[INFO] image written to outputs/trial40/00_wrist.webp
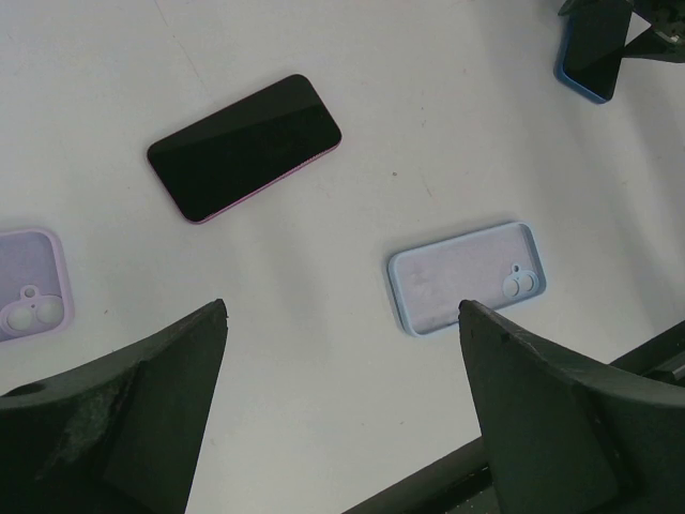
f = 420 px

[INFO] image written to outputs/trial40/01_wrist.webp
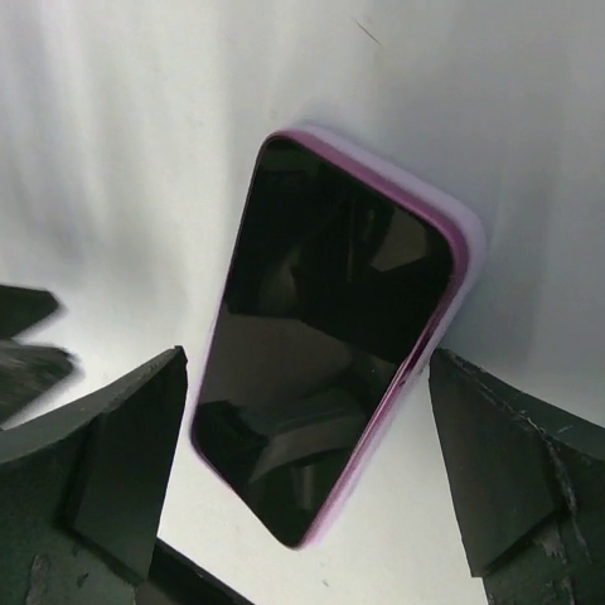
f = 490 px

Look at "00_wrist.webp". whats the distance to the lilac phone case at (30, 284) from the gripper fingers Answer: 10.2 inches from the fingertips.
